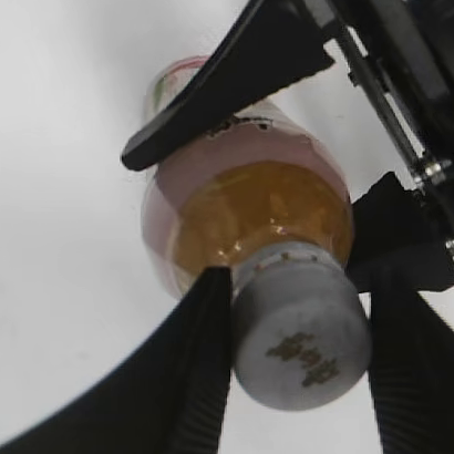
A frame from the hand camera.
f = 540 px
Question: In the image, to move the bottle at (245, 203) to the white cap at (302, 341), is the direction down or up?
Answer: Down.

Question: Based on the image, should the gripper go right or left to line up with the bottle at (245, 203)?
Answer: Left.

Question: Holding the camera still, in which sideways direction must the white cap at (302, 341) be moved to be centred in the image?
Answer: Left.

